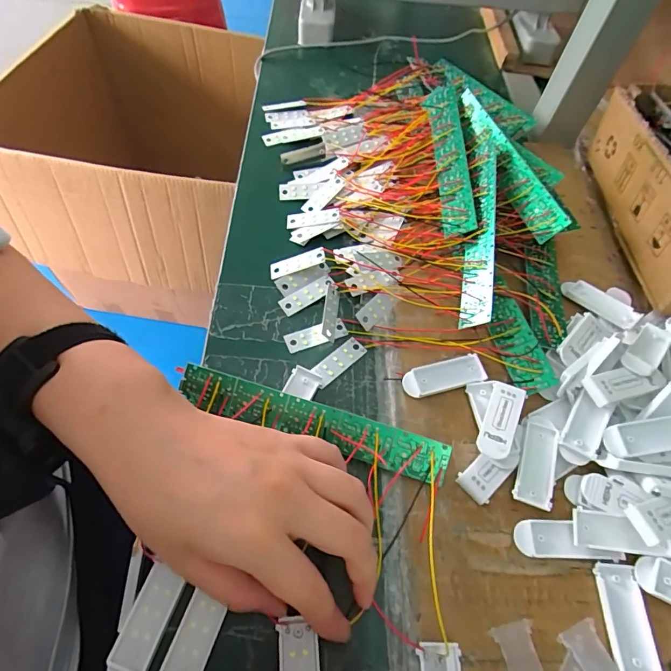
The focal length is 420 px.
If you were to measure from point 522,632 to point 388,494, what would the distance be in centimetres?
9.6

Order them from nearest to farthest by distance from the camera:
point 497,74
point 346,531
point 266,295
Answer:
point 346,531 → point 266,295 → point 497,74

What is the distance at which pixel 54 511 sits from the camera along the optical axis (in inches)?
10.86

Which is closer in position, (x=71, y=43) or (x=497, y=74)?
(x=497, y=74)

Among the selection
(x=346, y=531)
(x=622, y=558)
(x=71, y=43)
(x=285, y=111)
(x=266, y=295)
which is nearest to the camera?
(x=346, y=531)

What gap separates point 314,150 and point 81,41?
3.395 ft

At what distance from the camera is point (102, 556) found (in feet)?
0.921

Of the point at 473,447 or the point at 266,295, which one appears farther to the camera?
the point at 266,295

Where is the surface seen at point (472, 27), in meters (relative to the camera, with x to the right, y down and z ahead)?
(0.176, -0.397, 0.536)

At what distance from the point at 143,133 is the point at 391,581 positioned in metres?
1.276

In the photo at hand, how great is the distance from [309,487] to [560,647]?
159 mm

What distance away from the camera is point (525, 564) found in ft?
0.785

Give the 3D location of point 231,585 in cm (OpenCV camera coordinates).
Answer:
(-5.1, 12.3, 20.4)

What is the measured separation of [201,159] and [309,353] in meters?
1.075

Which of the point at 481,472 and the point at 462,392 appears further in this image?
the point at 462,392

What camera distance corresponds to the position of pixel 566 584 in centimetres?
23.4

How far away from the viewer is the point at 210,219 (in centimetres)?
78.0

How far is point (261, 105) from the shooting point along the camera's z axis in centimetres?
45.8

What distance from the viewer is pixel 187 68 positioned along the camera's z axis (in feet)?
3.623

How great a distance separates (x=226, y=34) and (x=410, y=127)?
891 millimetres

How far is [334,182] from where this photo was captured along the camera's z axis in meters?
0.383

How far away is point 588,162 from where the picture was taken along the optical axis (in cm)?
42.4

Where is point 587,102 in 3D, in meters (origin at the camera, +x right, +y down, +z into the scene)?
(0.239, -0.221, 0.396)
